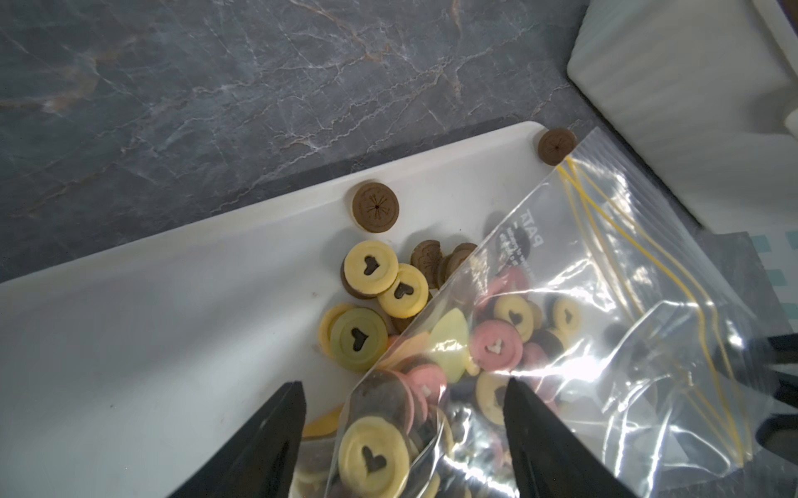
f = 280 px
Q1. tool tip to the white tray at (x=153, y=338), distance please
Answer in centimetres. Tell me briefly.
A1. roughly 12.1 centimetres

